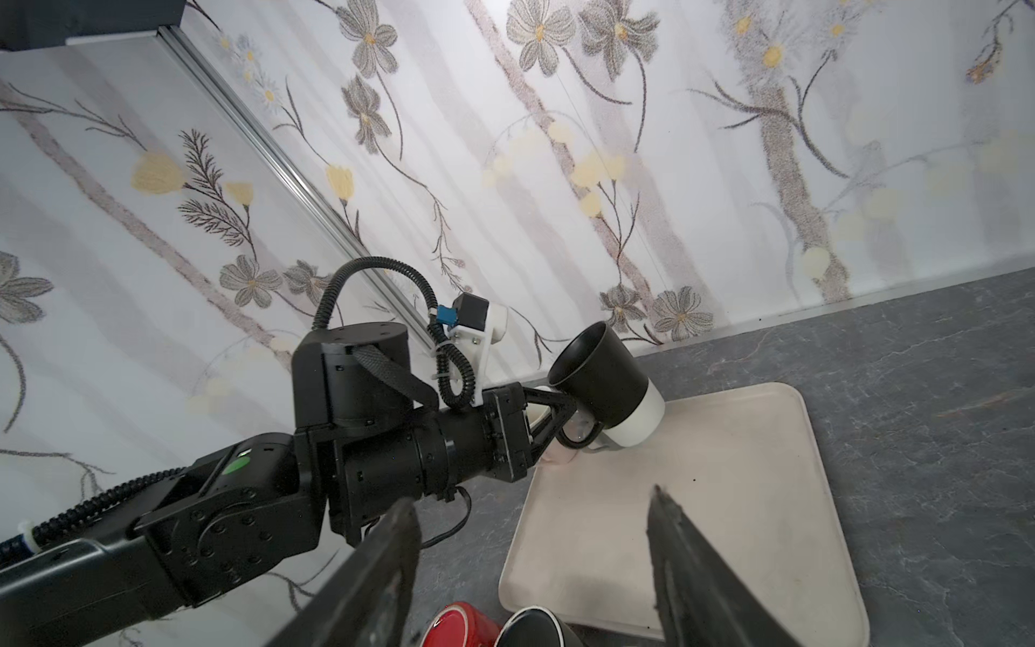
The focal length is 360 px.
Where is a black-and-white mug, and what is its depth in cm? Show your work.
Position in the image: (605, 376)
Edge pixels: (589, 412), (636, 360)
Apparent span = sqrt((636 - 589)^2 + (412 - 360)^2) = 70 px
True span: about 6.8 cm
Distance from the camera = focal length * true span / apparent span = 360 * 6.8 / 70 = 35.0 cm
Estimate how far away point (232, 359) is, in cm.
65.1
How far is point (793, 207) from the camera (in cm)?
48.4
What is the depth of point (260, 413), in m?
0.666
